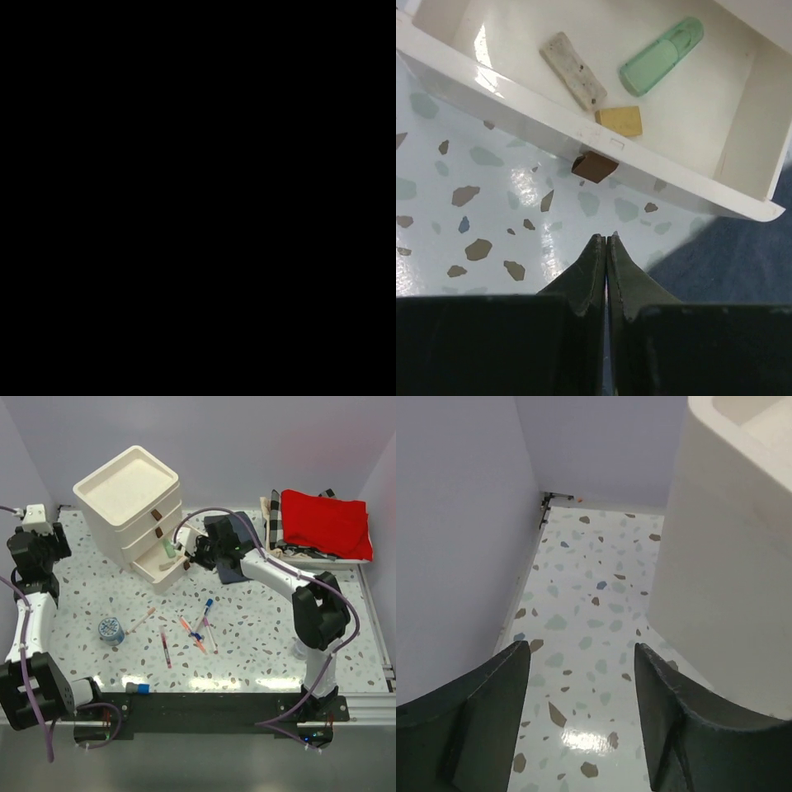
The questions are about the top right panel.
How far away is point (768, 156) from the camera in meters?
0.237

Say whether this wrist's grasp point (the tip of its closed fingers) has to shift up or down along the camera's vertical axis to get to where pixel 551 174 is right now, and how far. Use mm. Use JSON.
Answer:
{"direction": "up", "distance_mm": 38}

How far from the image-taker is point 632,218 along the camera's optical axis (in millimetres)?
274

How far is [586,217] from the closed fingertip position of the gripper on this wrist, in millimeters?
114

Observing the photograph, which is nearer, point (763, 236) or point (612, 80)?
point (612, 80)

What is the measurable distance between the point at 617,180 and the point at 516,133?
0.284 feet

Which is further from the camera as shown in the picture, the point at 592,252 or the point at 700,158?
the point at 700,158

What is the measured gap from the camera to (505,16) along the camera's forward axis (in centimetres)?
23.9

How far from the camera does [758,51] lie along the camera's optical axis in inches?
11.75

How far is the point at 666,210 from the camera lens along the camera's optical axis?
284 millimetres

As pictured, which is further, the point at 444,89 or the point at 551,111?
the point at 444,89

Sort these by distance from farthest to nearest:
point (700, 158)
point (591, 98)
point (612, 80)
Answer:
point (700, 158)
point (612, 80)
point (591, 98)

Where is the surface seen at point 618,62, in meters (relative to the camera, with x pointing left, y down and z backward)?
(-0.021, -0.111, -0.265)

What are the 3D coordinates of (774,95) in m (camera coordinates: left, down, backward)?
(-0.146, -0.084, -0.256)

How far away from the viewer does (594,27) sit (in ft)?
0.843

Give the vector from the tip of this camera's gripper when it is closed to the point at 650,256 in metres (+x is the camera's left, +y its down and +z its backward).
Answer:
(-0.044, 0.030, -0.132)

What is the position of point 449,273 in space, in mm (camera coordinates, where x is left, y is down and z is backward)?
(103, 54, -234)

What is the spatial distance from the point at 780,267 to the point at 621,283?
291 mm

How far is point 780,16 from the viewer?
195 millimetres

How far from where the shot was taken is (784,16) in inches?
7.60

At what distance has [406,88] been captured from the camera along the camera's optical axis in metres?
0.223

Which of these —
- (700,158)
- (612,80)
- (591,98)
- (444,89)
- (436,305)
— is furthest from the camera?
(700,158)

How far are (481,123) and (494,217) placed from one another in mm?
69

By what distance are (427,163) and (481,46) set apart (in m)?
0.092

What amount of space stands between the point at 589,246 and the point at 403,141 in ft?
0.550

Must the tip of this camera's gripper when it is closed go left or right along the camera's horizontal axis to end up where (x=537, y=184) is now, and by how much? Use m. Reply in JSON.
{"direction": "left", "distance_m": 0.048}

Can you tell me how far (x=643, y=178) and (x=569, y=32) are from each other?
4.95 inches
